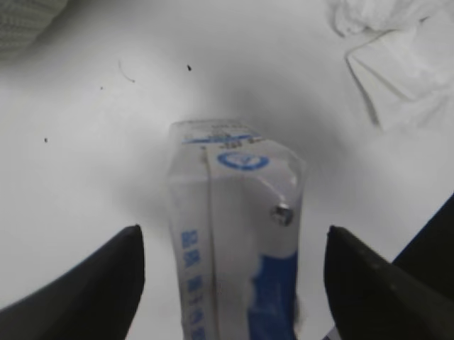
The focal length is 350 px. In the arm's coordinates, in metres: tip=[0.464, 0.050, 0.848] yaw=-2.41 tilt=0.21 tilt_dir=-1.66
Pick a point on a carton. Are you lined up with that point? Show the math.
Carton: at (238, 212)
Where the gripper would land: (235, 254)
Error right in the picture ~ -0.005 m
Error up in the picture ~ 0.026 m
Picture right, in the arm's axes = (cos(yaw), sin(yaw)) = (cos(-2.41), sin(-2.41)) = (-0.744, -0.668)
Picture up, in the arm's axes = (-sin(yaw), cos(yaw)) = (0.668, -0.744)
Move = error right * picture right + error up * picture up = -0.005 * (-0.744, -0.668) + 0.026 * (0.668, -0.744) = (0.021, -0.016) m
Goal = tip + move = (0.464, 0.050) + (0.021, -0.016) = (0.485, 0.034) m
Length of the move = sqrt(0.021**2 + (-0.016)**2) = 0.026 m
Lined up (within 0.02 m)? 0.026 >= 0.02, so no
